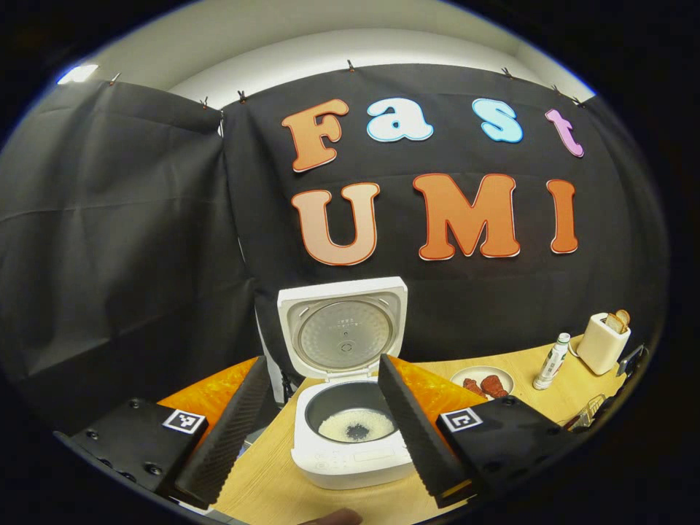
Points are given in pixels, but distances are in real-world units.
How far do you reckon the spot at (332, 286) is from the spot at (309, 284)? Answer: 0.541 m.
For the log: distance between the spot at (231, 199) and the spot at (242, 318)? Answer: 0.624 m.
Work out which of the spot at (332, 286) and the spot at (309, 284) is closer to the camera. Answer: The spot at (332, 286).
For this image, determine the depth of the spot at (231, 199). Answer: 0.951 m.
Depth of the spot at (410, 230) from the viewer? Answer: 0.731 m.
